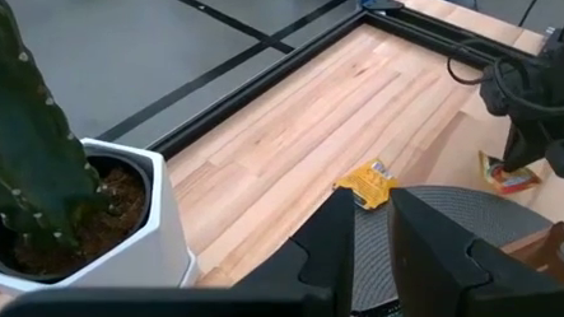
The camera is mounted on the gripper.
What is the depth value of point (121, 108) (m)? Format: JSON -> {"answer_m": 1.95}
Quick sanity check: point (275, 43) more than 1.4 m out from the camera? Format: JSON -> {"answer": true}
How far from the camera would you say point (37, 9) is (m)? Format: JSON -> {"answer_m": 2.59}
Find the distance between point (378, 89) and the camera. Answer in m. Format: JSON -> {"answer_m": 0.62}
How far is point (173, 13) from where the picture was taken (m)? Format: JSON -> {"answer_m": 2.53}
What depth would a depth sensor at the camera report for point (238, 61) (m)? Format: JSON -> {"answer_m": 2.17}
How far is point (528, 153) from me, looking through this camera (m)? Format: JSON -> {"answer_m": 0.42}
